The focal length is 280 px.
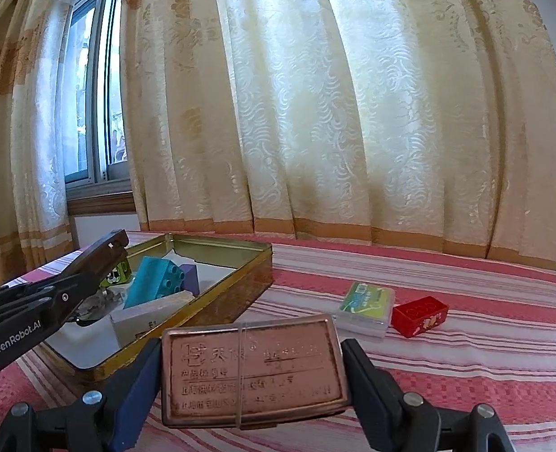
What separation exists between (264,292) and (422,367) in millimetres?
212

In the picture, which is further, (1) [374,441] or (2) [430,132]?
(2) [430,132]

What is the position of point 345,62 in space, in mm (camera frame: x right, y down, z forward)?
(131, -311, 445)

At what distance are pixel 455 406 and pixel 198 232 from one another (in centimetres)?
61.2

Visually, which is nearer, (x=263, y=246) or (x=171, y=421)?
(x=171, y=421)

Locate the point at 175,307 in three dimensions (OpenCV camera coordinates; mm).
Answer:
(-86, 67, 213)

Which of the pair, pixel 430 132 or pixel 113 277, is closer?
pixel 113 277

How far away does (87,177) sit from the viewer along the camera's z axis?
881 mm

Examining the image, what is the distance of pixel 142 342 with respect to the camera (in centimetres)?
15.8

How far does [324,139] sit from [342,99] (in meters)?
0.086

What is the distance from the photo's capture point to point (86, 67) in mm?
774

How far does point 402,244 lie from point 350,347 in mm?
470

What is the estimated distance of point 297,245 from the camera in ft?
1.742

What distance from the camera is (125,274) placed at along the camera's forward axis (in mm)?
302

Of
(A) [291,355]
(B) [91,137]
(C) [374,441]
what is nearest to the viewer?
(C) [374,441]

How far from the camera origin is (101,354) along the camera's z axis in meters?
0.196

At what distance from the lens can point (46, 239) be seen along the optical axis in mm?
734

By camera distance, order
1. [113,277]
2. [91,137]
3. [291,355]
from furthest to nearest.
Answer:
1. [91,137]
2. [113,277]
3. [291,355]

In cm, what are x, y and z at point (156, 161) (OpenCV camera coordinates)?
(-29.1, -16.5, 61.7)

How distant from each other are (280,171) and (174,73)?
13.67 inches

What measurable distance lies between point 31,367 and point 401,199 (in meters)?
0.610

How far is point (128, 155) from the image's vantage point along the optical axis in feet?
2.102

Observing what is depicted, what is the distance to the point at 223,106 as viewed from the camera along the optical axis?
0.541 metres
